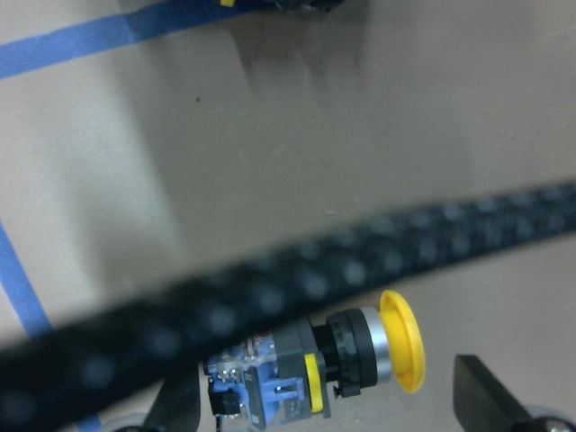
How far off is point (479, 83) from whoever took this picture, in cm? 16.1 centimetres.
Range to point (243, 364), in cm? Roughly 14.4 centimetres.
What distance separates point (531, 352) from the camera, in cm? That's 19.9 centimetres.
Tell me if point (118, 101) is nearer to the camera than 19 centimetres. yes
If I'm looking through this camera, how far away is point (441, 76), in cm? It's about 15.8 centimetres away.
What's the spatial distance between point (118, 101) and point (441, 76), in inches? roughly 4.7 inches
